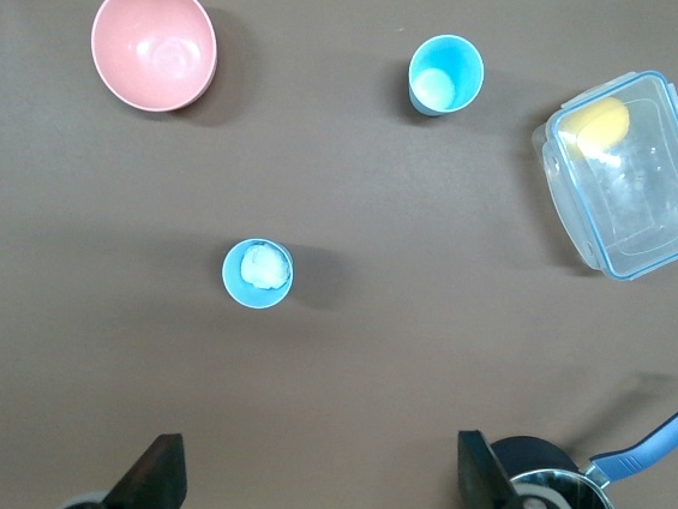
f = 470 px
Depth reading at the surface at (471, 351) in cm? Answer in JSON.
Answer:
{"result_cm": 59.2}
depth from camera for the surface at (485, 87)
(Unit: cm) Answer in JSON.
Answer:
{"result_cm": 55.4}
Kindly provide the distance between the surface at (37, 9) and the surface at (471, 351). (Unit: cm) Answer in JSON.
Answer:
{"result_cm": 66.7}
